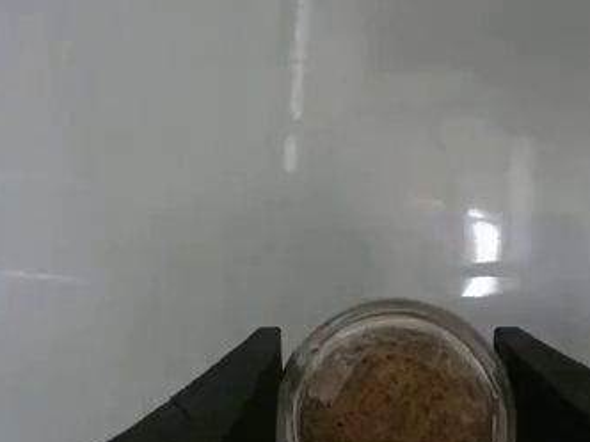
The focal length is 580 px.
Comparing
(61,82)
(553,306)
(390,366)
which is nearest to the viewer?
(390,366)

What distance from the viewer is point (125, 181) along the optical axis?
0.571 feet

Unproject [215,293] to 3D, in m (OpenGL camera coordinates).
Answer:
(-0.022, -0.021, -0.167)

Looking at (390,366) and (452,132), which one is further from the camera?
(452,132)

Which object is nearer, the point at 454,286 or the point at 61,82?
the point at 454,286

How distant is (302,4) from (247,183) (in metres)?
0.06

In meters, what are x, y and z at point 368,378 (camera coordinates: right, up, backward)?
(0.011, -0.024, -0.085)

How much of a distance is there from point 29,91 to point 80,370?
8.5cm

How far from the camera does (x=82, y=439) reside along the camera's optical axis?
6.66 inches

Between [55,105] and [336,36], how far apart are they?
0.282 feet

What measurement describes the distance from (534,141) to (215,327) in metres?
0.10

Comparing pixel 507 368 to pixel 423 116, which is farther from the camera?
pixel 423 116

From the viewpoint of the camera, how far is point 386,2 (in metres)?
0.17

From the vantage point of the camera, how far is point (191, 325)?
0.550ft

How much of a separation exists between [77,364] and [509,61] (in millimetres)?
153

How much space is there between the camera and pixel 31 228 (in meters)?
0.18

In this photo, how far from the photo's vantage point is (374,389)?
0.09 m

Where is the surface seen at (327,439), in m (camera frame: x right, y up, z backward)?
(0.005, -0.033, -0.085)

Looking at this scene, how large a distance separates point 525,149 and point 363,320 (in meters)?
0.10

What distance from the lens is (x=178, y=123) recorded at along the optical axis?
0.569 ft

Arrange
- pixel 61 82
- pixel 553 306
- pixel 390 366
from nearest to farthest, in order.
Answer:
pixel 390 366 → pixel 553 306 → pixel 61 82

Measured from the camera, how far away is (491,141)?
161mm

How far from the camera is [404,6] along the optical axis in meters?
0.17
